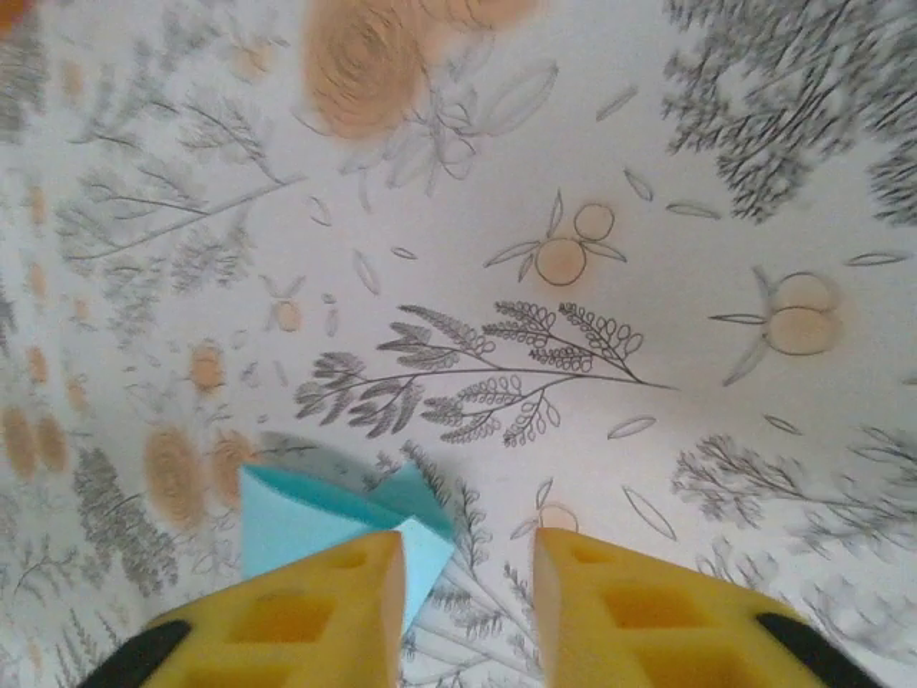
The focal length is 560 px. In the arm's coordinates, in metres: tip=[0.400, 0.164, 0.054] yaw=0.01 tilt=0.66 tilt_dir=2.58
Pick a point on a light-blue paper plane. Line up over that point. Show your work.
Light-blue paper plane: pixel (297, 515)
Where the gripper would land: (567, 482)
Gap right in the picture ≈ -0.074 m
Gap up in the picture ≈ -0.018 m
Picture right, in the arm's axes = (cos(yaw), sin(yaw)) = (cos(0.01), sin(0.01)) = (1.000, 0.010)
Picture up, in the arm's axes = (-sin(yaw), cos(yaw)) = (-0.010, 1.000)
Move = gap right × picture right + gap up × picture up = -0.074 × (1.000, 0.010) + (-0.018) × (-0.010, 1.000) = (-0.074, -0.019) m
New position = tip + move = (0.400, 0.164) + (-0.074, -0.019) = (0.326, 0.145) m
Length of the move = √((-0.074)² + (-0.019)²) = 0.076 m
Lined up already (within 0.02 m)? 0.076 ≥ 0.02, so no
